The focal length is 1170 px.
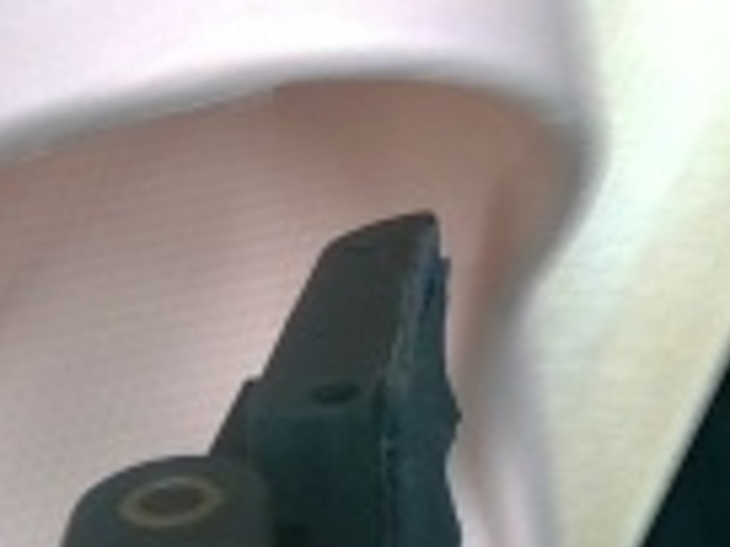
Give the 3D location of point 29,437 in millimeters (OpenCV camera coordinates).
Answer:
(-45, 23, 167)

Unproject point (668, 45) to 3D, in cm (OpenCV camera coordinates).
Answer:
(4.7, -3.5, 17.7)

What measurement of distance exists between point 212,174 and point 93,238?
0.71 inches

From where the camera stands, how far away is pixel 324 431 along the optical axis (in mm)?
80

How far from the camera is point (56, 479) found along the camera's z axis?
16.8 cm

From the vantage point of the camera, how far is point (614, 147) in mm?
176

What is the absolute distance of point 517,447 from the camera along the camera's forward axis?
17.6 cm

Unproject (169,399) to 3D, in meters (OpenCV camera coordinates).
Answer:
(-0.026, 0.018, 0.168)

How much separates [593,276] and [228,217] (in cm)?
5.5

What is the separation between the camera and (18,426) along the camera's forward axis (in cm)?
16.6

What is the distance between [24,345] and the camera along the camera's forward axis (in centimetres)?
16.6

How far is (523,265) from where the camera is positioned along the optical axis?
17.4 centimetres

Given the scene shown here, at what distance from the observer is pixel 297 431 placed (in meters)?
0.08

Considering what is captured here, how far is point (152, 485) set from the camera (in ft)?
0.26

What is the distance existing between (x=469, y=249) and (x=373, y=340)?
0.09 metres
